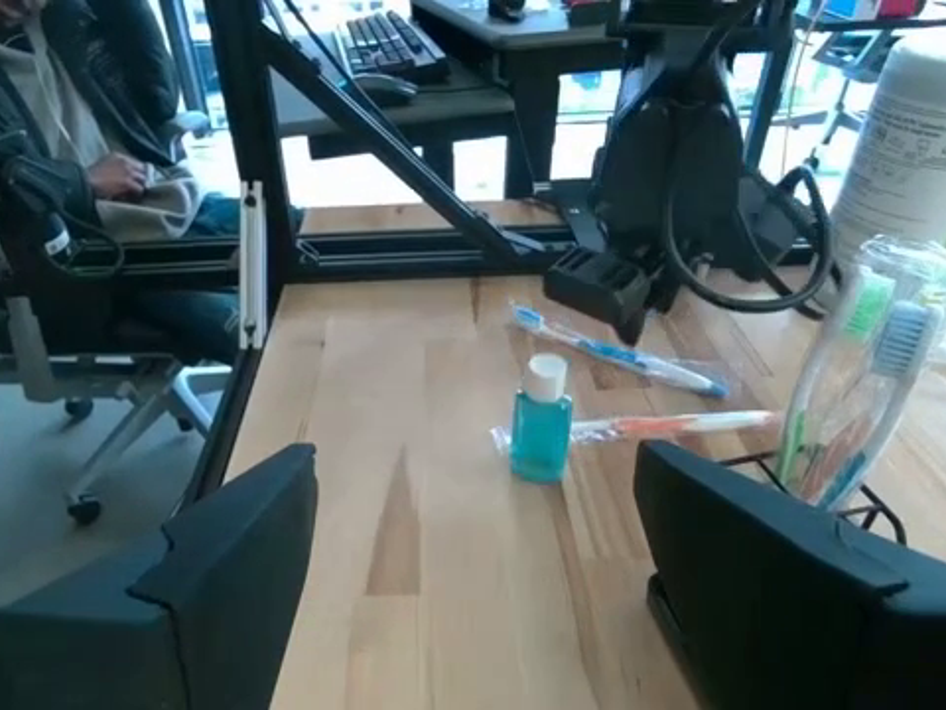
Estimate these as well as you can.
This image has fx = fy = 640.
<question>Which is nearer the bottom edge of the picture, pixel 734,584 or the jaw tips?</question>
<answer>pixel 734,584</answer>
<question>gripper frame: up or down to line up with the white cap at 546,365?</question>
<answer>down</answer>
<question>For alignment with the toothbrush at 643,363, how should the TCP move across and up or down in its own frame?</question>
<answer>right by 16.3 cm, down by 13.2 cm</answer>
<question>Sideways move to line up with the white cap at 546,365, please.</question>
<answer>right by 6.0 cm</answer>
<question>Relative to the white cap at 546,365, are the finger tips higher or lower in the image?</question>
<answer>lower</answer>
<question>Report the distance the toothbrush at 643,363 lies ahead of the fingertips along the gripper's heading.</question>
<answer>approx. 38.1 cm</answer>
